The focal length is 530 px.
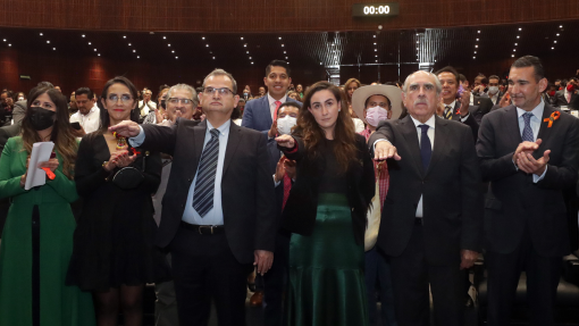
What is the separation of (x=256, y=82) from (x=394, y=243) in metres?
17.1

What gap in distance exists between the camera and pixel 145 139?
2527 millimetres

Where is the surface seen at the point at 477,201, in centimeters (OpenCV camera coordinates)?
(95, 20, 264)

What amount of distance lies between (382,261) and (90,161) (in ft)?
6.53

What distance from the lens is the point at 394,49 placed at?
1632 centimetres

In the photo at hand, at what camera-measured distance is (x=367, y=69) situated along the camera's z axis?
18180mm

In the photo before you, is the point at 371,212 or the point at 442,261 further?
the point at 371,212

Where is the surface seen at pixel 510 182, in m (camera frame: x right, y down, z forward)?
(1.14, 0.10, 2.69)

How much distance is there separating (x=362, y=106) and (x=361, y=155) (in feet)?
3.40

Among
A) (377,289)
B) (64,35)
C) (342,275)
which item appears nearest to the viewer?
(342,275)

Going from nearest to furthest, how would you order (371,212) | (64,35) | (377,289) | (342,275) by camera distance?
(342,275), (371,212), (377,289), (64,35)

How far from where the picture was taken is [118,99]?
9.00ft

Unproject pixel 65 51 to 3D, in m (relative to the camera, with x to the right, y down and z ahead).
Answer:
(-7.08, -3.50, 17.35)

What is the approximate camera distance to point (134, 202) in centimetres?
275

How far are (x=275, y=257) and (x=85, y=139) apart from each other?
141 centimetres

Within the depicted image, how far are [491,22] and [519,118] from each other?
1210cm

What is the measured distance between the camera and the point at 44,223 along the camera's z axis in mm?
2739

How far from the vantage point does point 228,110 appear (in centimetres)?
273

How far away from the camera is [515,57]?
17216 millimetres

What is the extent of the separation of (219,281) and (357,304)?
69cm

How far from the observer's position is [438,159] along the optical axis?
263 centimetres

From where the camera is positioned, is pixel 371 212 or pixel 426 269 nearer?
pixel 426 269
